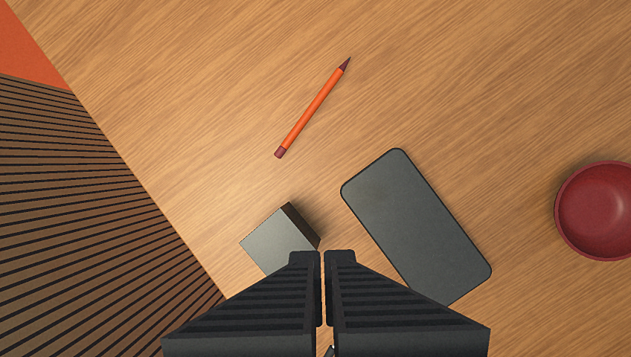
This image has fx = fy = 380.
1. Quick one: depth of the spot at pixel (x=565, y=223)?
The range from the camera to the spot at pixel (x=565, y=223) is 34.8 cm.
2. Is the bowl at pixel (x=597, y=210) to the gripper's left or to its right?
The bowl is positioned to the gripper's right.
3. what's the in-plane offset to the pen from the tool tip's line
The end effector points straight at the pen after shifting 0.6 cm left and 1.9 cm up.
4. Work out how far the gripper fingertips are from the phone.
Measured at the fingertips, my distance to the phone is 24.4 cm.
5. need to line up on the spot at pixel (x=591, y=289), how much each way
The in-plane displacement between the gripper axis and the spot at pixel (x=591, y=289) amounts to 25.4 cm right and 13.8 cm down.
